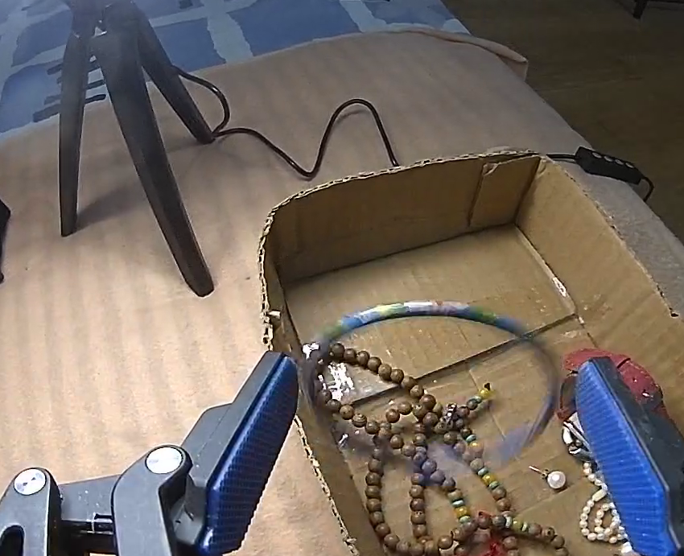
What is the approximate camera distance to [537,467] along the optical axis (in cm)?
21.7

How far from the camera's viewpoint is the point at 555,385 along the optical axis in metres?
0.242

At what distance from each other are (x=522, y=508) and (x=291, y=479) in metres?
0.109

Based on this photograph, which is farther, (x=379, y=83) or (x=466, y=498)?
(x=379, y=83)

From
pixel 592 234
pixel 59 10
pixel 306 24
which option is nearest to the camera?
pixel 592 234

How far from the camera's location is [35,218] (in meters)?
0.314

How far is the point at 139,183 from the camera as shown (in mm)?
333

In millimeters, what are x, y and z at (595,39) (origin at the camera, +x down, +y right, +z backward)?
(-666, 688, -1136)

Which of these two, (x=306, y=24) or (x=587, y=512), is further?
(x=306, y=24)

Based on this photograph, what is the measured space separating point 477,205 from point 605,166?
0.153 m

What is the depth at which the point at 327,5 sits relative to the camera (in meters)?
0.510

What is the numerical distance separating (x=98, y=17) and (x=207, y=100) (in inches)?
7.63

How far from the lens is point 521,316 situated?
263 mm

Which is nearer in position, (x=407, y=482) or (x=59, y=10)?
(x=407, y=482)

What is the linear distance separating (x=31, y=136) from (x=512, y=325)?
40.9cm

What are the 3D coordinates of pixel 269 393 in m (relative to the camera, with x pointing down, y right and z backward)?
(0.025, -0.016, -0.105)

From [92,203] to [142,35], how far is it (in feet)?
0.443

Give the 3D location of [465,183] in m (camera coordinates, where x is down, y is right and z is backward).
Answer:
(-0.053, 0.068, -0.266)

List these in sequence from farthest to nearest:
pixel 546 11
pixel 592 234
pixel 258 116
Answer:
pixel 546 11
pixel 258 116
pixel 592 234

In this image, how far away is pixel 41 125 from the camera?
0.368m

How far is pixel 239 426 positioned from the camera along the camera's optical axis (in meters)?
0.092

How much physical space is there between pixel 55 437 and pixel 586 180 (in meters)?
0.399

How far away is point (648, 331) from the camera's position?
216mm
